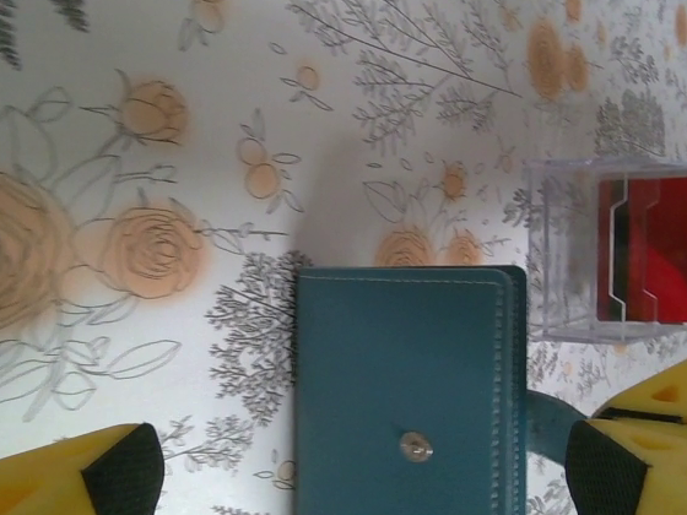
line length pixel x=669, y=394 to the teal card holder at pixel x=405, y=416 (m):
0.069
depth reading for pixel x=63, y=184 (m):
0.123
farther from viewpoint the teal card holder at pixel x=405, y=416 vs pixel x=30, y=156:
teal card holder at pixel x=405, y=416
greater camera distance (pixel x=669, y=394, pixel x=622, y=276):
pixel x=622, y=276
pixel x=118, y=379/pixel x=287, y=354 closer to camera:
pixel x=118, y=379
